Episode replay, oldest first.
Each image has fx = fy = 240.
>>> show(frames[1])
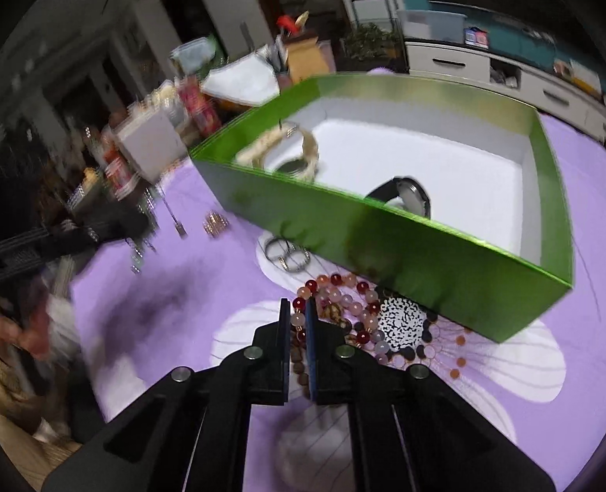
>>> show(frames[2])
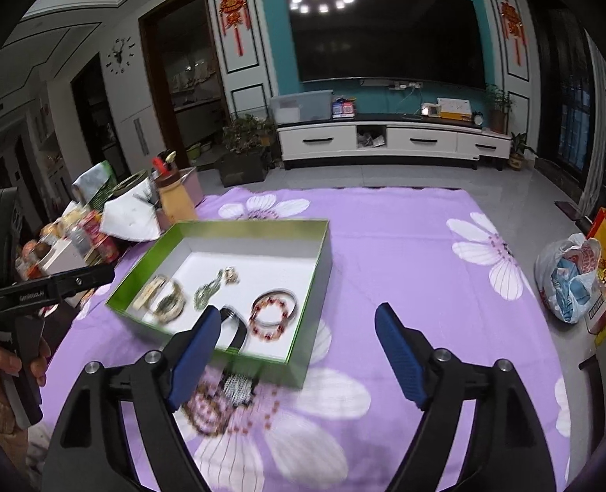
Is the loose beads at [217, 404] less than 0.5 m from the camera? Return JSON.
{"value": true}
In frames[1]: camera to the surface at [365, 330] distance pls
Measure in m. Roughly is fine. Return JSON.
{"value_m": 0.13}
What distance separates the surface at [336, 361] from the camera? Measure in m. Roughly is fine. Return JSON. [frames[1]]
{"value_m": 0.08}
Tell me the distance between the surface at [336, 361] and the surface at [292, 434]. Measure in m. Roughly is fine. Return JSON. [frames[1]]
{"value_m": 0.07}
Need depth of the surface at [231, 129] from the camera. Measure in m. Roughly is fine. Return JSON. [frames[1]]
{"value_m": 0.21}
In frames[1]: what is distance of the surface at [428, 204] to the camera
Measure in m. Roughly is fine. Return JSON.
{"value_m": 0.14}
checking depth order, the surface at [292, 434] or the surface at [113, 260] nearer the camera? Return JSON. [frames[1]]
{"value": "surface at [292, 434]"}
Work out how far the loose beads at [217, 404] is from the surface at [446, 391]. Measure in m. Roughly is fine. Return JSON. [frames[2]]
{"value_m": 0.24}
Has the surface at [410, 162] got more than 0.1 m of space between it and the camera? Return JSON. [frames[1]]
{"value": true}
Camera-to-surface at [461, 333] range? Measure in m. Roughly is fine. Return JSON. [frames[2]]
{"value_m": 0.23}
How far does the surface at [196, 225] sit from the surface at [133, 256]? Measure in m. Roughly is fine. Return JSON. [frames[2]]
{"value_m": 0.23}
